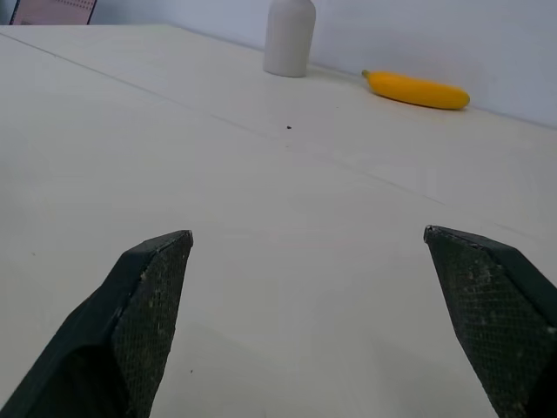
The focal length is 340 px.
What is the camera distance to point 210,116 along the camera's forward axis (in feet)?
1.24

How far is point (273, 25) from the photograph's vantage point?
54.6 cm

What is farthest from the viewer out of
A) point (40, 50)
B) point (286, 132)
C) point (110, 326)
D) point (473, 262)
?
point (40, 50)

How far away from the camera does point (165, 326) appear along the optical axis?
80 mm

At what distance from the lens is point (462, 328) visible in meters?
0.08

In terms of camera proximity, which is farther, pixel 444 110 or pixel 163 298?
pixel 444 110

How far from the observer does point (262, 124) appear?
37.5 cm

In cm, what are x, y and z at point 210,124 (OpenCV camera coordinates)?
(-6.6, -8.6, 35.5)

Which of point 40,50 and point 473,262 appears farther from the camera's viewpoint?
point 40,50

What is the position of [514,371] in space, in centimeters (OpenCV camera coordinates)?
(4.6, 3.1, 6.5)

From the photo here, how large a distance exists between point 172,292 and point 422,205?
0.24 metres

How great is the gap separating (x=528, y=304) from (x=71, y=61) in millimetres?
595

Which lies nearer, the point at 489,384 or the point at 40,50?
the point at 489,384

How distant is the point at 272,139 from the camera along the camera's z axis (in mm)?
345

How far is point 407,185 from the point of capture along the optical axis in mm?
305

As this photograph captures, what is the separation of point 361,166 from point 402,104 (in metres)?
0.28

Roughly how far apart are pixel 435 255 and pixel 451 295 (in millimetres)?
12

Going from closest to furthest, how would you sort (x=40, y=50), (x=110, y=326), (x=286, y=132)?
(x=110, y=326), (x=286, y=132), (x=40, y=50)

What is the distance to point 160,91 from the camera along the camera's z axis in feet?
1.41

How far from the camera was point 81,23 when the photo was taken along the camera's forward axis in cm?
92.4

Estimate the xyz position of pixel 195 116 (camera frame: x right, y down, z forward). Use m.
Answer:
(-0.085, -0.099, 0.372)
